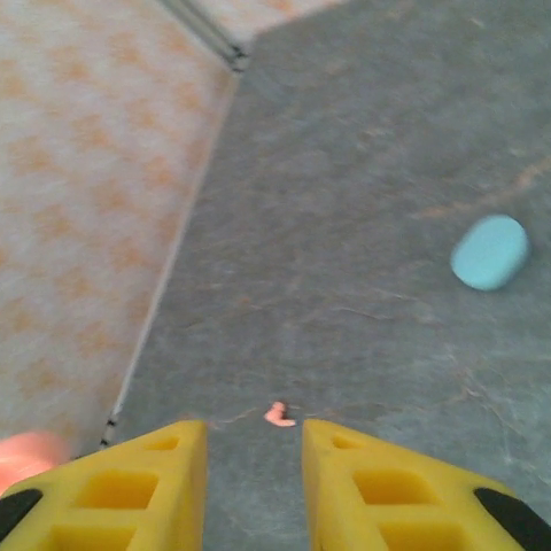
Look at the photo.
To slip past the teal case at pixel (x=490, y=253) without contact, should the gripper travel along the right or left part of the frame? left
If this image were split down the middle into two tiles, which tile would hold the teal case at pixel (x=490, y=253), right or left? right
